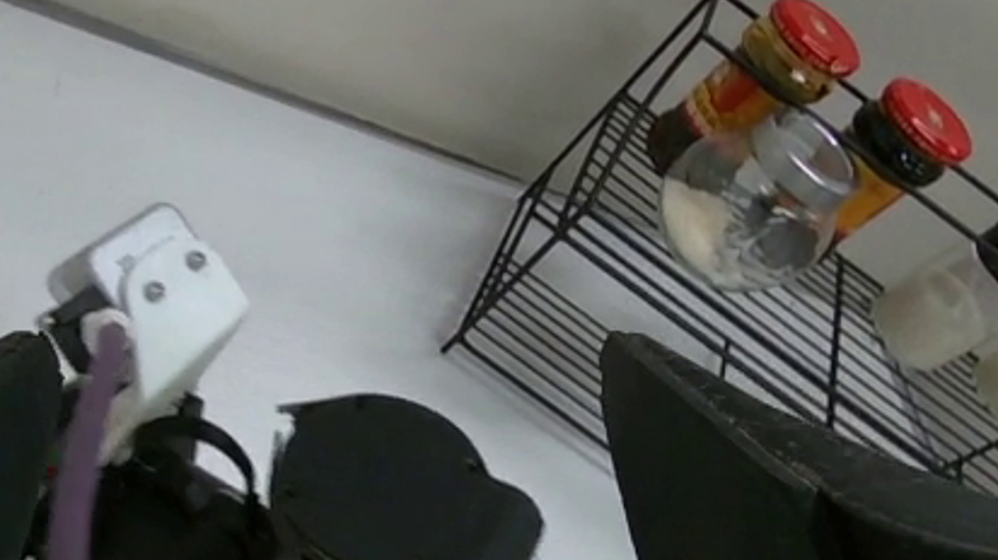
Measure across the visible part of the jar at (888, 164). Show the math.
Physical span: about 5.5 cm
Edge pixels: (854, 118), (907, 190)
Span in the image = sqrt((907 - 854)^2 + (190 - 118)^2) = 89 px
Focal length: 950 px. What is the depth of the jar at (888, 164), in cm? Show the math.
Distance = focal length * physical span / span in the image = 950 * 5.5 / 89 = 58.7 cm
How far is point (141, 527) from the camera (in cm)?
29.2
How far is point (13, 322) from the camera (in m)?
0.530
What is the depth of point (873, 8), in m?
0.718
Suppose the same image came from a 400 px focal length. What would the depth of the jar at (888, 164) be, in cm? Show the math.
Distance = focal length * physical span / span in the image = 400 * 5.5 / 89 = 24.7 cm
